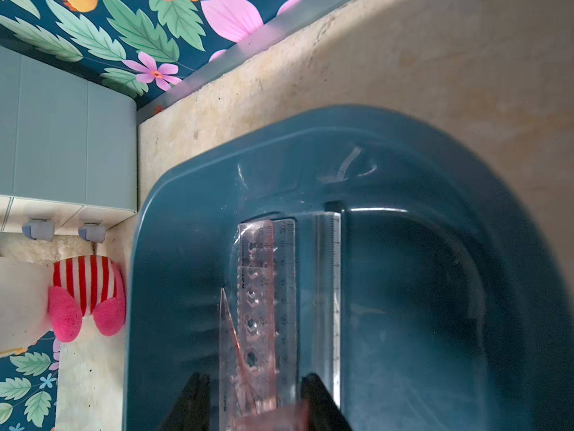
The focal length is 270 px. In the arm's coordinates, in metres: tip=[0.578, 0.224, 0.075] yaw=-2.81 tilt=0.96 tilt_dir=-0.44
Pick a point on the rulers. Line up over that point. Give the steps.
Rulers: pixel (266, 291)
Where the gripper would land: (333, 356)
Error right in the picture ≈ -0.040 m
Error up in the picture ≈ 0.028 m
Picture right, in the arm's axes = (cos(yaw), sin(yaw)) = (cos(-2.81), sin(-2.81)) = (-0.946, -0.326)
Picture up, in the arm's axes = (-sin(yaw), cos(yaw)) = (0.326, -0.946)
Move = error right · picture right + error up · picture up = -0.040 · (-0.946, -0.326) + 0.028 · (0.326, -0.946) = (0.047, -0.013) m
Goal = tip + move = (0.578, 0.224) + (0.047, -0.013) = (0.625, 0.211) m
Distance to move = √(0.047² + (-0.013)²) = 0.049 m
Lined up before moving (within 0.02 m)? 0.049 ≥ 0.02, so no
